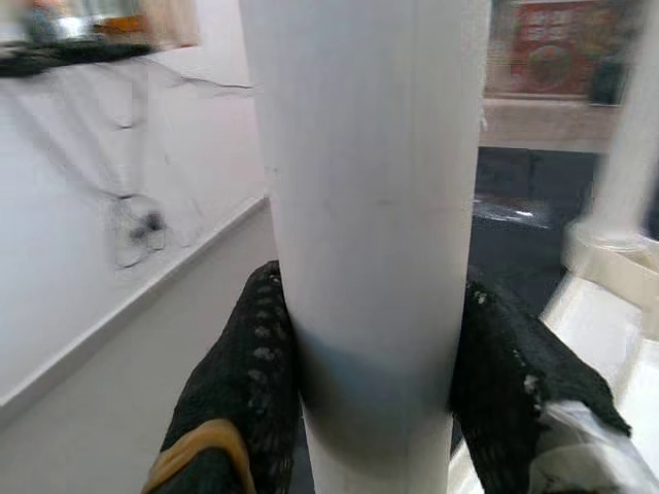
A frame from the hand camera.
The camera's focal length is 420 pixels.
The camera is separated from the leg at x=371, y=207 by 6cm.
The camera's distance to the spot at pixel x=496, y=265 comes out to 37cm.
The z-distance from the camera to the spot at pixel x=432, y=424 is 8cm.
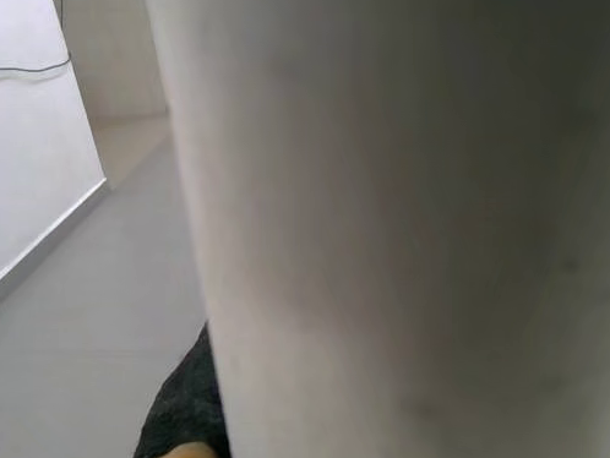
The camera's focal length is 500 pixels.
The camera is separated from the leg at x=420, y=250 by 5cm.
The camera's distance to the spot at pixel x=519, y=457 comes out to 6cm.
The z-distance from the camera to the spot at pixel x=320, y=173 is 5cm.
